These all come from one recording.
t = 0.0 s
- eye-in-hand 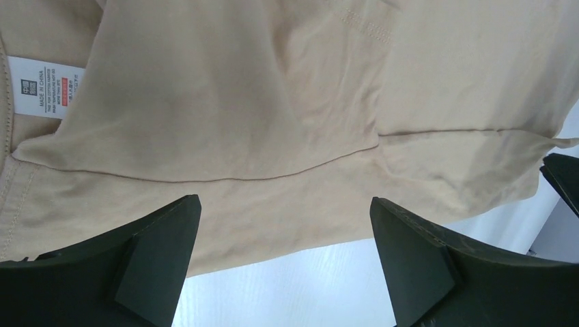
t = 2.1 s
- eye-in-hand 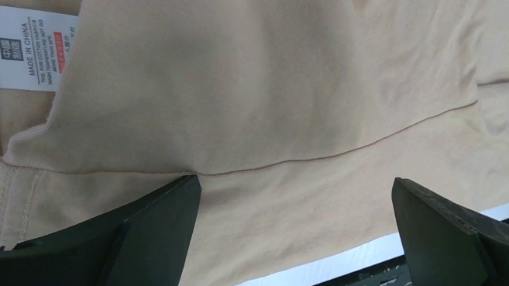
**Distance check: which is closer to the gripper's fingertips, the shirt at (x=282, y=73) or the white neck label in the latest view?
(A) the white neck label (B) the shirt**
(B) the shirt

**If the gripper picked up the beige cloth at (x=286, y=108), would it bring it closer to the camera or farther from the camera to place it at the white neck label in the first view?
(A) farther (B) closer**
(B) closer

